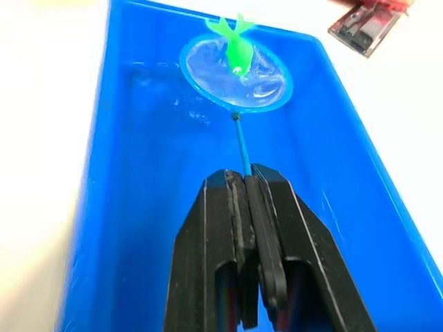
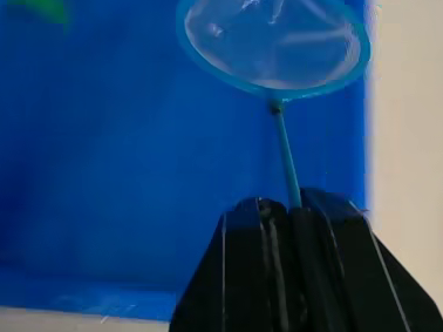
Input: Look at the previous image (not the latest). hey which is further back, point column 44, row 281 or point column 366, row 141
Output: point column 366, row 141
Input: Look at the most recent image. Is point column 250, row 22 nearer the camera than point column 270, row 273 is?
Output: No.
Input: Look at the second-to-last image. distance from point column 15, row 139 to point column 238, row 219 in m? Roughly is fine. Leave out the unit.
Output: 0.21
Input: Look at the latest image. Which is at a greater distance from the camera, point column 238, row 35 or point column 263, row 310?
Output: point column 238, row 35
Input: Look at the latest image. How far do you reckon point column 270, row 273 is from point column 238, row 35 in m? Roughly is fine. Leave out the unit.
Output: 0.14
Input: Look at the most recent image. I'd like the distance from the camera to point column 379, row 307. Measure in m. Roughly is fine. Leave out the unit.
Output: 0.06
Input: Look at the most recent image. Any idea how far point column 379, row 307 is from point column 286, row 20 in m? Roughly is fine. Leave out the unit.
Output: 0.16
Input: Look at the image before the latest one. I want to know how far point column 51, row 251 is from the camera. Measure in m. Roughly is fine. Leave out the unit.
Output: 0.16
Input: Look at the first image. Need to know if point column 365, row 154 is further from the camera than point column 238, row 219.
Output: Yes.
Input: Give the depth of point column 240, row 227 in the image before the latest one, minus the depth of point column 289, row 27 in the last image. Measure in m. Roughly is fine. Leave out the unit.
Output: -0.13
